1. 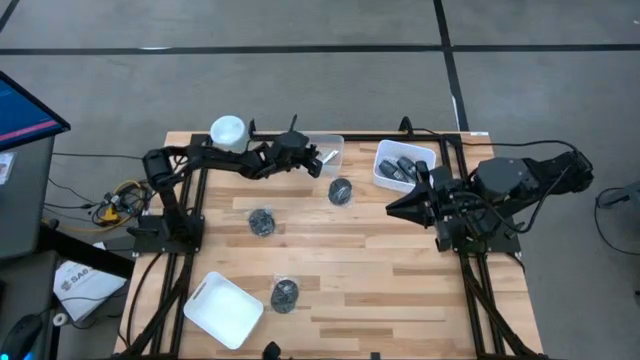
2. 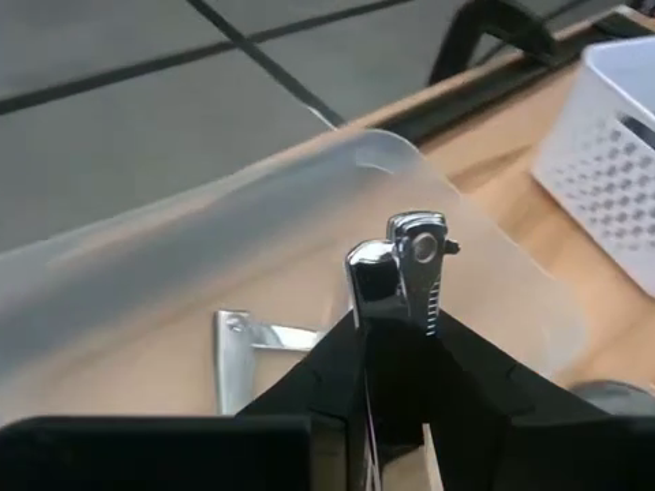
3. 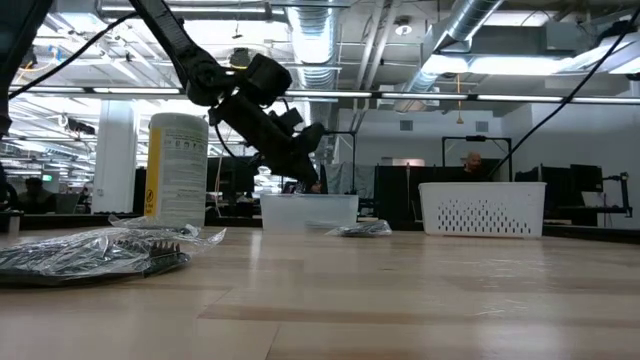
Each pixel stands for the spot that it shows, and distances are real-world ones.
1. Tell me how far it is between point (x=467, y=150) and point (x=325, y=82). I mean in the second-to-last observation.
I get 1601mm.
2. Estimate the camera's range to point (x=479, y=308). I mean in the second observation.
229mm, roughly.
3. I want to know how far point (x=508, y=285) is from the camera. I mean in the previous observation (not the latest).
It's 242mm away.
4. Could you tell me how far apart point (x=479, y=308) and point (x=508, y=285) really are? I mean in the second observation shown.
Roughly 27mm in a straight line.
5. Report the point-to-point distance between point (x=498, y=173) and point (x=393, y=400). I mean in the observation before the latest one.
About 247mm apart.
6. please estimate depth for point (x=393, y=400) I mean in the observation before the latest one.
Depth: 90mm.
